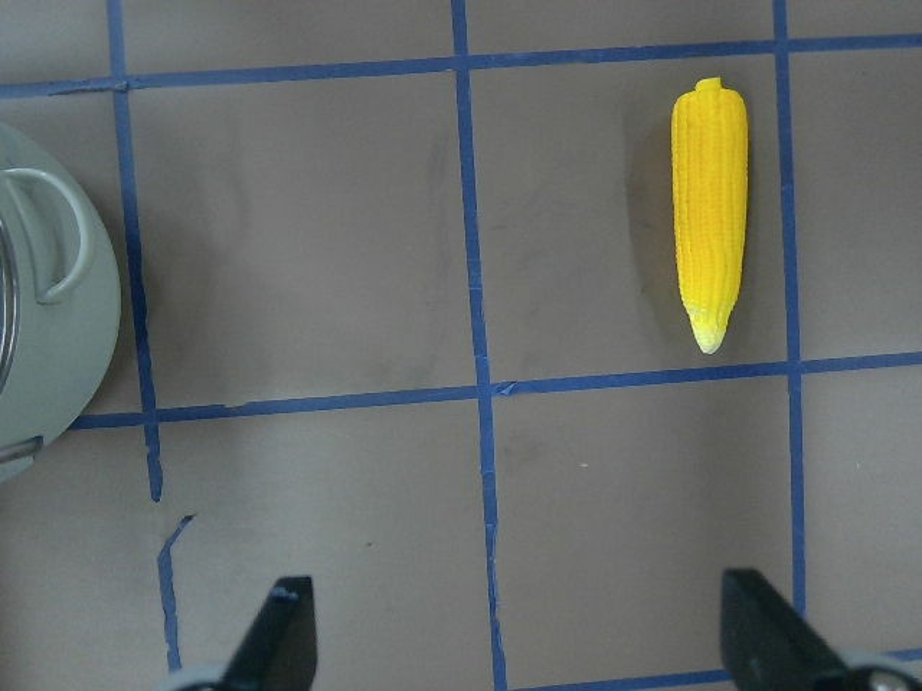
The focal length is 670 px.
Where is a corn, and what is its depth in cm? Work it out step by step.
Position in the image: (709, 115)
Opposite edges: (709, 78), (709, 353)
Span in pixels = 353 - 78 = 275 px
Actual span ≈ 18.9 cm
Depth = focal length × actual span / span in pixels = 670 × 18.9 / 275 = 46.0 cm
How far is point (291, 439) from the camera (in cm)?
49.2
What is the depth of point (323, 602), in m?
0.50
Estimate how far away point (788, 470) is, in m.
0.51
